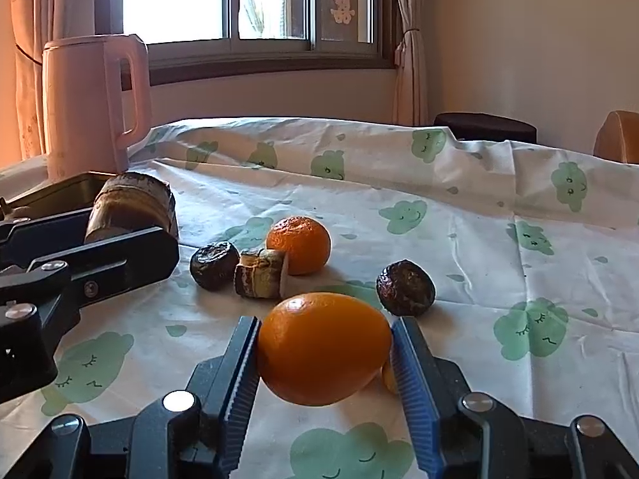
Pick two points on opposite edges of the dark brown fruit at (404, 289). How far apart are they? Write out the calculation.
Physical span ≈ 3.7 cm
Endpoints: (384, 269), (426, 311)
Apparent span = √((426 − 384)² + (311 − 269)²) = 59 px
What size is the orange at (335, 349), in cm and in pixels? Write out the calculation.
Physical span ≈ 3.6 cm
Endpoints: (258, 349), (389, 349)
Apparent span = 389 − 258 = 131 px
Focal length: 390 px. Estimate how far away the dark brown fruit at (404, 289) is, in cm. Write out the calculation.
Depth = focal length × physical span ÷ apparent span = 390 × 3.7 ÷ 59 = 24.5 cm
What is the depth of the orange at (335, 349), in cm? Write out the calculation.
Depth = focal length × physical span ÷ apparent span = 390 × 3.6 ÷ 131 = 10.7 cm
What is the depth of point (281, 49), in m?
1.719
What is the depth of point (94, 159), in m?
0.492
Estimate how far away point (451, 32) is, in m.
2.297
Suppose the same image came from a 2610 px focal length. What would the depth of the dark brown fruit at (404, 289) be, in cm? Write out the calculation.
Depth = focal length × physical span ÷ apparent span = 2610 × 3.7 ÷ 59 = 163.7 cm
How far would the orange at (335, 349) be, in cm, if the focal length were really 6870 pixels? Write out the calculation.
Depth = focal length × physical span ÷ apparent span = 6870 × 3.6 ÷ 131 = 188.8 cm
